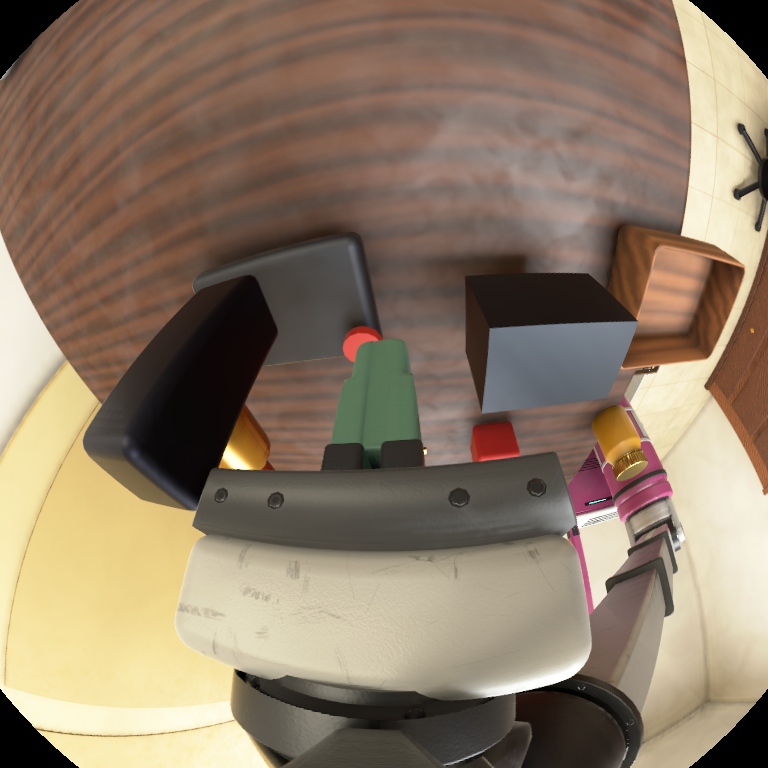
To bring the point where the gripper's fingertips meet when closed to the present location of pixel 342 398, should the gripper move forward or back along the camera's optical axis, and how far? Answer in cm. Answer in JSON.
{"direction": "back", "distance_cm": 3.5}

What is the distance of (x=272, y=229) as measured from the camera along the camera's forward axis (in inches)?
7.46

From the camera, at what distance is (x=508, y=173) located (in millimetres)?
154

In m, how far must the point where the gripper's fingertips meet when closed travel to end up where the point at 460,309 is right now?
0.13

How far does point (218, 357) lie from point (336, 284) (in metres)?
0.10

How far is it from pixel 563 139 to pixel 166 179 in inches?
11.72

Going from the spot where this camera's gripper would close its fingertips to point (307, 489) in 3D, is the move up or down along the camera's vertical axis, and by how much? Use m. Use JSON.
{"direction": "down", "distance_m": 0.030}

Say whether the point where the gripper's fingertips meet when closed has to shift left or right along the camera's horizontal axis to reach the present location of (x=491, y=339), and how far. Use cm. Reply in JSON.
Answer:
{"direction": "right", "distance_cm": 4.9}

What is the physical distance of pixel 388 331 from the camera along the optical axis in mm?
253

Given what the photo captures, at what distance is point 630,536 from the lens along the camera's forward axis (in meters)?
0.64

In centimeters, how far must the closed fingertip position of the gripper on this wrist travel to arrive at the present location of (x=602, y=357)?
12.1

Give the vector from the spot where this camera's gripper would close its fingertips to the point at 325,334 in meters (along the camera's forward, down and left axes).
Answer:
(0.071, -0.030, 0.043)

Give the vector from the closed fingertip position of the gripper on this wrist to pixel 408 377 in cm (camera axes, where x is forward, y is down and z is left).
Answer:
(-3.2, 0.2, -0.6)

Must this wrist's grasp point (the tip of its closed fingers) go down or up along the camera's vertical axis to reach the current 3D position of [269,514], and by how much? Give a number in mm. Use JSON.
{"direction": "down", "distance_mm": 36}

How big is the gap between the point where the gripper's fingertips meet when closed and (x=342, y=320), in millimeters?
79

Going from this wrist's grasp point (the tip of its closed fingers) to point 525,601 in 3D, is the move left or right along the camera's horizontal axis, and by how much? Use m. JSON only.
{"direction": "right", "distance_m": 0.024}

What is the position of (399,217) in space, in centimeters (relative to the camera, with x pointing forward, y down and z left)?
(18.4, -11.6, -1.1)

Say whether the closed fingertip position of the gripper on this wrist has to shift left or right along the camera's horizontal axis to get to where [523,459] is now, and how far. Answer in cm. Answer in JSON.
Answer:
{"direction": "right", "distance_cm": 3.1}

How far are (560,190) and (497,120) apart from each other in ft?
0.22

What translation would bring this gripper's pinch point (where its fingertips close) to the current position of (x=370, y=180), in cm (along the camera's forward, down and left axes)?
(3.4, -13.2, 1.1)
